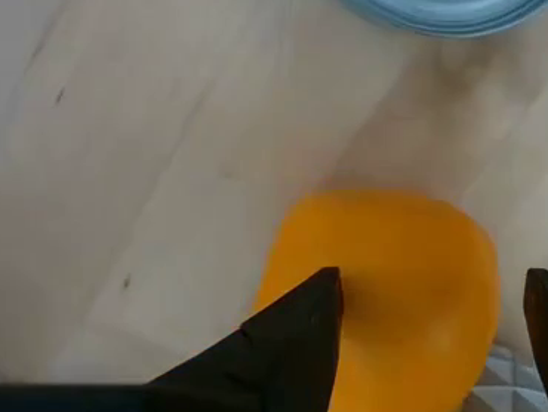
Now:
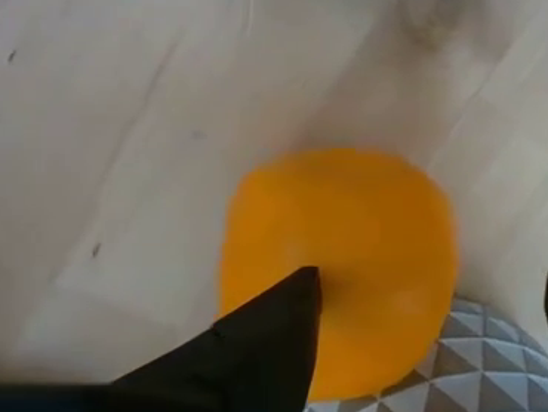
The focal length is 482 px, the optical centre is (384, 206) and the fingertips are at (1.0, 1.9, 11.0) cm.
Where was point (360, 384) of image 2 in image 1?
out of view
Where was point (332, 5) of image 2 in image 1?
[366, 48]
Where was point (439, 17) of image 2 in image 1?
[471, 60]
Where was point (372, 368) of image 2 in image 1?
[399, 407]
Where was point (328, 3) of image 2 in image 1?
[361, 47]
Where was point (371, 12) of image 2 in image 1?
[404, 56]
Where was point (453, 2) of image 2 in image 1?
[485, 46]
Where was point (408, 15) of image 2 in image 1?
[441, 59]
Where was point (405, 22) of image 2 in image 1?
[438, 65]
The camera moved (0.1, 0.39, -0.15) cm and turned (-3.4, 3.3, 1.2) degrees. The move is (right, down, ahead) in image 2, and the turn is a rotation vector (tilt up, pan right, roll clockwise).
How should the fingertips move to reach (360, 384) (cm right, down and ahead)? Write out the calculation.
Match in image 1: out of view, so can't triangulate
Depth by eye ~ 11.8 cm
Right of the camera = (x - centre x) * depth / focal length = (360 - 384) * 11.8 / 482 = -0.6 cm
Down from the camera = (y - centre y) * depth / focal length = (384 - 206) * 11.8 / 482 = 4.4 cm
From the fingertips = (right, down, depth) - fingertips = (-0.6, 4.4, 11.8) - (1.0, 1.9, 11.0) = (-1.6, 2.5, 0.8) cm
Would the fingertips close on that exact spot? no
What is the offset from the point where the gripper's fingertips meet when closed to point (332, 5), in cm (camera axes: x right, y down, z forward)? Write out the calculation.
Match in image 1: (366, 48)
Lens distortion: small
Without the rotation = (366, 48) rotated by (3.4, -3.3, -1.2) degrees = (334, 16)
Shift in y = 16 - 5 = 11 px
Pixels from centre = 16 - 206 = -190 px
Depth = (focal length * move down - pixels from centre * move ahead) / shift = (482 * 0.39 - (-190) * (-0.15)) / 11 = (187.98 - 28.5) / 11 = 159.48 / 11 = 14.5 cm
Right of the camera = (x - centre x) * depth / focal length = (332 - 384) * 14.5 / 482 = -1.6 cm
Down from the camera = (y - centre y) * depth / focal length = (5 - 206) * 14.5 / 482 = -6.0 cm
From the fingertips = (right, down, depth) - fingertips = (-1.6, -6.0, 14.5) - (1.0, 1.9, 11.0) = (-2.6, -7.9, 3.5) cm
Would the fingertips close on that exact spot? no
